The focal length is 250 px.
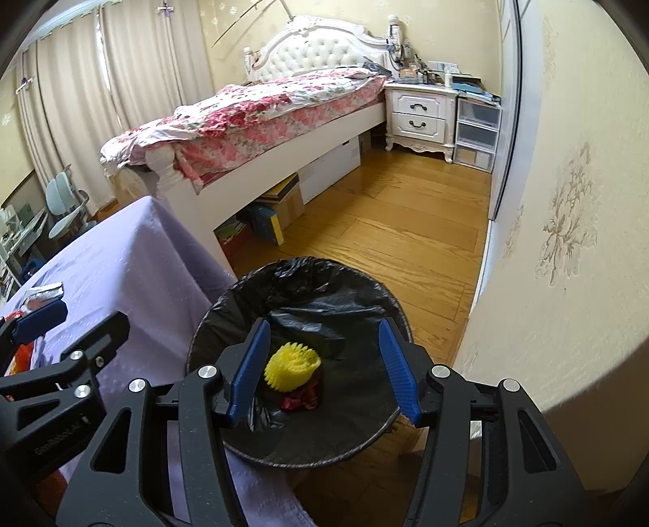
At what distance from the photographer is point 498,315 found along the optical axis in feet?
1.06

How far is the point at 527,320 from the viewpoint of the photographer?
19.1 cm

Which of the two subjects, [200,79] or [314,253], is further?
[200,79]

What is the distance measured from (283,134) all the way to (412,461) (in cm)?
123.7

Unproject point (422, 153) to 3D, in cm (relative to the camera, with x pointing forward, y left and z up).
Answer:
(172.1, -75.4, 84.6)

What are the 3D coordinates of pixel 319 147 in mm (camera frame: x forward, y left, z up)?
(1198, 30, 591)

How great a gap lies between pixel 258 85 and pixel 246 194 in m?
1.41

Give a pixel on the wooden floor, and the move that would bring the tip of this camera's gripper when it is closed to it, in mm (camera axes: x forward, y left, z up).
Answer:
(406, 227), offset (985, -372, 198)

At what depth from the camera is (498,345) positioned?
26.3 cm

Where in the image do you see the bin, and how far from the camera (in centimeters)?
(300,283), 34.4 centimeters

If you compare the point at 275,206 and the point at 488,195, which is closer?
the point at 275,206

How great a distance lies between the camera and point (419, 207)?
1218 mm

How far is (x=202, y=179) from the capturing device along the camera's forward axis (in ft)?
2.35

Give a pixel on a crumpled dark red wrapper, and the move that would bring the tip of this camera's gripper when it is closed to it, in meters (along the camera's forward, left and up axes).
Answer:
[302, 399], offset (0.172, 0.032, -0.150)

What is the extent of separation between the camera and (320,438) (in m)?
0.22

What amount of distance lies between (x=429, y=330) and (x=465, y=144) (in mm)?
1435

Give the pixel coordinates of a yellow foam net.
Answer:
(292, 367)

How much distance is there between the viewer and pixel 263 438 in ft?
0.79

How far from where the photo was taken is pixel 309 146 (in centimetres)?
112.8

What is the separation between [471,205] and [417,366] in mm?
1398

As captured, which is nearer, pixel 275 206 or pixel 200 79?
pixel 275 206
